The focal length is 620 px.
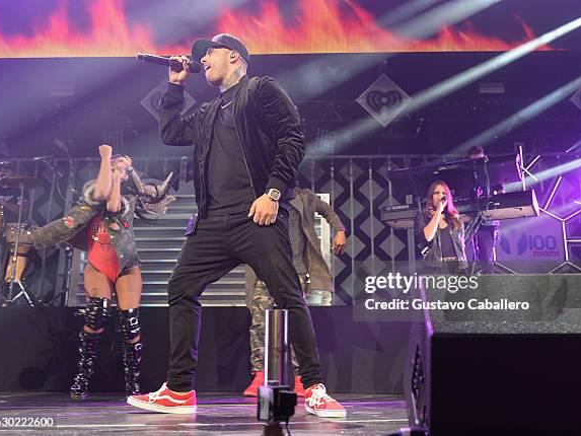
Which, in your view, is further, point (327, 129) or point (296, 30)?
point (327, 129)

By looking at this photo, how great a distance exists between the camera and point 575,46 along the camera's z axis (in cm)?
643

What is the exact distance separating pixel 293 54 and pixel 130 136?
3524mm

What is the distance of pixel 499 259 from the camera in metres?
8.63

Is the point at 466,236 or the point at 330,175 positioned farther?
the point at 330,175

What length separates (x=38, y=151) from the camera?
31.5ft

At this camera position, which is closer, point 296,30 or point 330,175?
point 296,30

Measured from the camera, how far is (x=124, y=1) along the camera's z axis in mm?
6335

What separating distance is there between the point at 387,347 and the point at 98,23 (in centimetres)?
431

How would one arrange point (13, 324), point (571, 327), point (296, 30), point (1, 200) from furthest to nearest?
point (1, 200) → point (296, 30) → point (13, 324) → point (571, 327)

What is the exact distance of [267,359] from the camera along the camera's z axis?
1.46 m

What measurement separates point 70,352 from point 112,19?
3424 millimetres

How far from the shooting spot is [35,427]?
7.89ft

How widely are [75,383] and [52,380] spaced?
1.55 feet

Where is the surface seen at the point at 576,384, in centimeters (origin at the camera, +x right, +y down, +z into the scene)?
(44, 25, 94)

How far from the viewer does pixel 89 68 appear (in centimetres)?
805

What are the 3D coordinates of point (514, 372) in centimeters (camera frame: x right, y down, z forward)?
(34, 24, 94)

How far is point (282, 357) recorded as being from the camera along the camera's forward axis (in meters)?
1.46

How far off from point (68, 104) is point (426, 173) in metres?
4.91

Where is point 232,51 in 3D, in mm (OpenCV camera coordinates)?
(-299, -862, 3212)

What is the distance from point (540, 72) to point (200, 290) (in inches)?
257

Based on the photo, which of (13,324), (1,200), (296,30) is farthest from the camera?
(1,200)

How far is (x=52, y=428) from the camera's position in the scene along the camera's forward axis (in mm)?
2399
